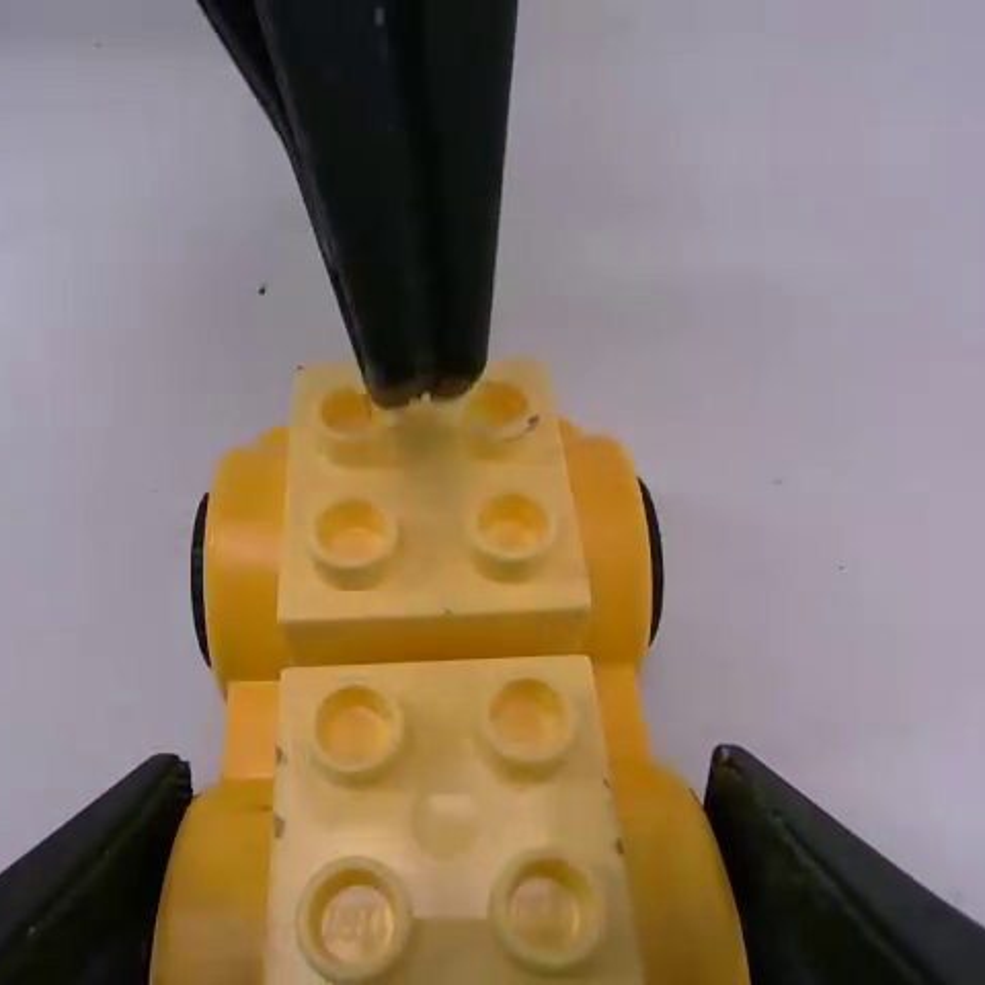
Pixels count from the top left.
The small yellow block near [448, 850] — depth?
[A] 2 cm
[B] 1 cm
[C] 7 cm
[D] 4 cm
[C] 7 cm
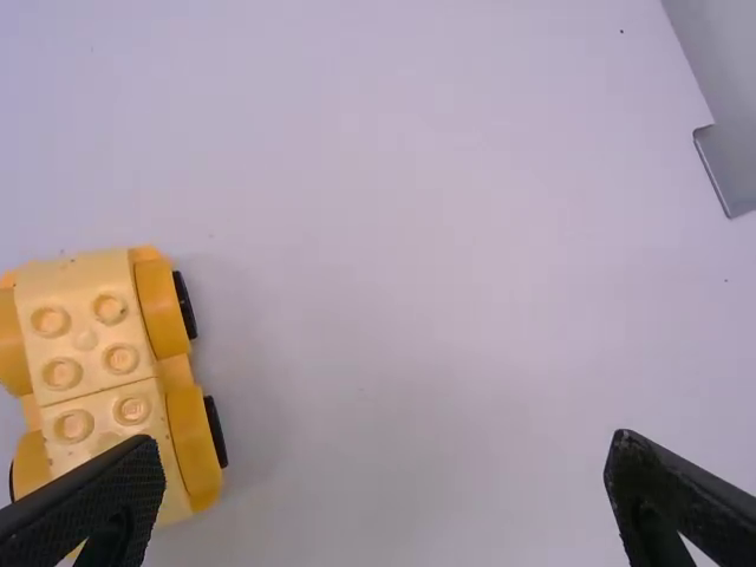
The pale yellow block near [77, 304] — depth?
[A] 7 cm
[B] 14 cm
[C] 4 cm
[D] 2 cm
[B] 14 cm
